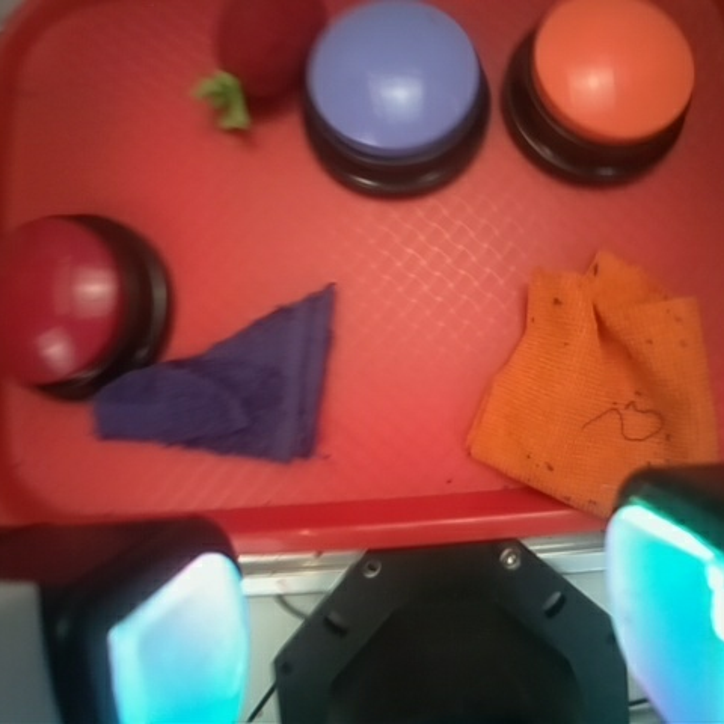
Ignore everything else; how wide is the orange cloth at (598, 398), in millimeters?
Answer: Approx. 85 millimeters
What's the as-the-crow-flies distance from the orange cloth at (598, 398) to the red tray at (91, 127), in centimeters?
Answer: Approx. 27.5 centimeters
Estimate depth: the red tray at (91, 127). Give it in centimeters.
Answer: Approx. 23.4 centimeters
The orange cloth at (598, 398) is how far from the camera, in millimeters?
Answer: Approx. 203 millimeters
